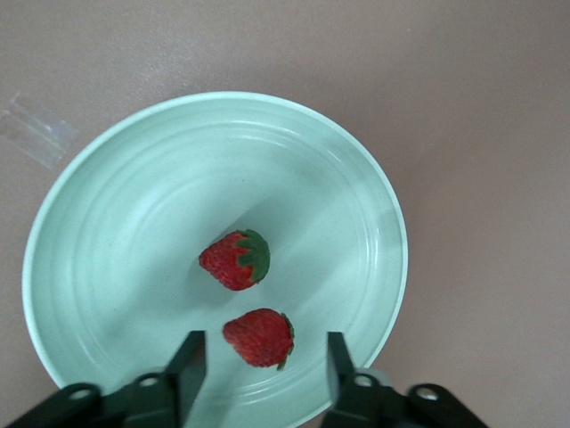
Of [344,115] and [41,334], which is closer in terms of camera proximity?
[41,334]

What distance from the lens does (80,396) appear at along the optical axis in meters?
0.103

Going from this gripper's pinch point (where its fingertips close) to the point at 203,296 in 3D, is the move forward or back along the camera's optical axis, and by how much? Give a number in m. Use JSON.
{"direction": "forward", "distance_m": 0.033}

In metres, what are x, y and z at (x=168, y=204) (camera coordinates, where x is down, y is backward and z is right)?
(-0.007, -0.183, -0.063)

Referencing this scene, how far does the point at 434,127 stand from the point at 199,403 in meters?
0.224

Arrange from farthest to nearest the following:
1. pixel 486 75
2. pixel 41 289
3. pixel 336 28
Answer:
pixel 486 75 > pixel 336 28 > pixel 41 289

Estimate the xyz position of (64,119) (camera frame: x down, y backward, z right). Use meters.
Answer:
(-0.048, -0.166, -0.108)

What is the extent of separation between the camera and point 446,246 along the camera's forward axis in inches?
9.58

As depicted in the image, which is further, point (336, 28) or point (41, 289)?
point (336, 28)

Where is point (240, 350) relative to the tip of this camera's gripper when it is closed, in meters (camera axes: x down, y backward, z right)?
(0.010, -0.023, -0.016)

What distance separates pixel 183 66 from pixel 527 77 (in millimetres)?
225

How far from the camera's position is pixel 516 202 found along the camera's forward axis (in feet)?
0.830

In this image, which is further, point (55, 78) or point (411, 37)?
point (411, 37)

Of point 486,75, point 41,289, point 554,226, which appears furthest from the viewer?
point 554,226

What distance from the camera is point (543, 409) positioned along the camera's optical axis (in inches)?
12.18

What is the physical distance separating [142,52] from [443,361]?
0.948ft

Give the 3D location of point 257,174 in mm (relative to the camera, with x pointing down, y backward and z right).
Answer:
(-24, -193, -17)

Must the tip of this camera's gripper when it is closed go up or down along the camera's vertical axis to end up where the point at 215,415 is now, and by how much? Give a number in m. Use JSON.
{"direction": "down", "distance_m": 0.056}

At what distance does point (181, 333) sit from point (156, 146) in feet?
0.346

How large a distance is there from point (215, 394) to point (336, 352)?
108 mm

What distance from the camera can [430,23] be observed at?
0.207m

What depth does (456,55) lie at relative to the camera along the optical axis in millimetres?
216

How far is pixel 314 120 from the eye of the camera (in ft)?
0.579

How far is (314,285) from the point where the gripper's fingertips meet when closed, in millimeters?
60

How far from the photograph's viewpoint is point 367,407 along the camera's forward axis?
0.321ft

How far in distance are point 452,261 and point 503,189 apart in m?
0.064

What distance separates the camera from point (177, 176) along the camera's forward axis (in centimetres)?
18.1
